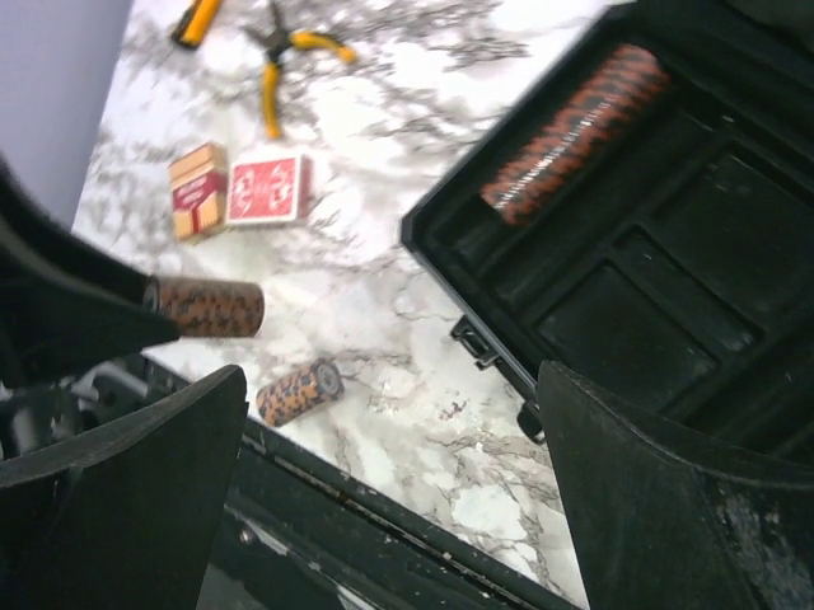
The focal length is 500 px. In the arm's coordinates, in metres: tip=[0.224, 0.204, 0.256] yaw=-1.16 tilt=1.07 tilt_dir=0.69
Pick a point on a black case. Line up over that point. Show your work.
Black case: at (659, 278)
Where the gripper would land: (554, 375)
Gap right in the image ≈ 0.074 m
Gap up in the image ≈ 0.060 m
Image right, in the arm's axes = (cos(yaw), sin(yaw)) = (cos(-1.16), sin(-1.16)) = (0.399, -0.917)
Image up, in the arm's axes = (-sin(yaw), cos(yaw)) = (0.917, 0.399)
Move = gap right · image right + gap up · image up = 0.074 · (0.399, -0.917) + 0.060 · (0.917, 0.399) = (0.085, -0.044) m
Target = tip + move = (0.224, 0.204) + (0.085, -0.044) = (0.309, 0.160) m
Distance to move = √(0.085² + (-0.044)²) = 0.096 m
Already lined up (within 0.02 m)? 0.096 ≥ 0.02, so no
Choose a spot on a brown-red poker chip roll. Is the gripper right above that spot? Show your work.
Brown-red poker chip roll: at (631, 79)
Where the gripper would land: (554, 375)
Gap right in the image ≈ 0.069 m
Gap up in the image ≈ 0.183 m
Image right, in the arm's axes = (cos(yaw), sin(yaw)) = (cos(-1.16), sin(-1.16)) = (0.399, -0.917)
Image up, in the arm's axes = (-sin(yaw), cos(yaw)) = (0.917, 0.399)
Move = gap right · image right + gap up · image up = 0.069 · (0.399, -0.917) + 0.183 · (0.917, 0.399) = (0.195, 0.010) m
Target = tip + move = (0.224, 0.204) + (0.195, 0.010) = (0.419, 0.214) m
Distance to move = √(0.195² + 0.010²) = 0.195 m
Lined up (within 0.02 m)? 0.195 ≥ 0.02, so no
